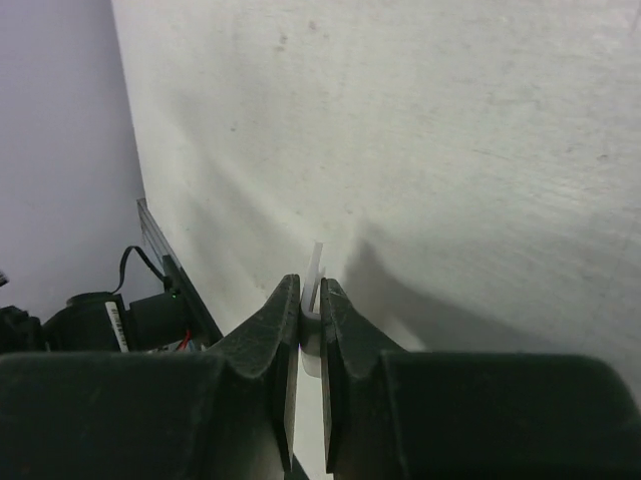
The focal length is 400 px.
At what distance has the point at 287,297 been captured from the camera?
11.9cm

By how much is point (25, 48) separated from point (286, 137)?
545 millimetres

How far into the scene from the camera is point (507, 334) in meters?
0.109

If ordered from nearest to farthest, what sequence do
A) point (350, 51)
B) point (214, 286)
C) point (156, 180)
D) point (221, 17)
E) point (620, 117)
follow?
point (620, 117) < point (350, 51) < point (221, 17) < point (214, 286) < point (156, 180)

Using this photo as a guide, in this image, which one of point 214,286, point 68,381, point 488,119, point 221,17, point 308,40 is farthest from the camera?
point 214,286

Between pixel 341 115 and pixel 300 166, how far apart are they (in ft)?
0.136

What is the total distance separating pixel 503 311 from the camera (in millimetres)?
108

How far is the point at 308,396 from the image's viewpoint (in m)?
0.239

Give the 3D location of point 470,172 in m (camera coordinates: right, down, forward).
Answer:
(0.041, -0.018, 0.108)

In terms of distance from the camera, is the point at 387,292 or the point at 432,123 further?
the point at 387,292

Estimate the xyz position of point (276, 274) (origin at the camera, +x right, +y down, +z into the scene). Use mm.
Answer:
(-27, 21, 241)

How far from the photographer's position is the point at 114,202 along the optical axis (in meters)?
0.671

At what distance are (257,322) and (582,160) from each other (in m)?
0.082

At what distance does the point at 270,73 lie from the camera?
0.191 meters

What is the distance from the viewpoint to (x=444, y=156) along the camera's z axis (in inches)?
4.47

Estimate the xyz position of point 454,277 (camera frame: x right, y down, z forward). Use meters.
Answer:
(0.041, 0.011, 0.121)

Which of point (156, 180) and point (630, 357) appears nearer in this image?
point (630, 357)

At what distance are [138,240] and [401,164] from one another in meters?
0.695

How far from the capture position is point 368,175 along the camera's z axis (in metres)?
0.145

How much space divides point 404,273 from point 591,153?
0.071 metres

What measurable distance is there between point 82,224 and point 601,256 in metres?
0.737

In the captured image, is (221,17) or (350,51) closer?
(350,51)

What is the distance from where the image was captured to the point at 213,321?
0.415 meters
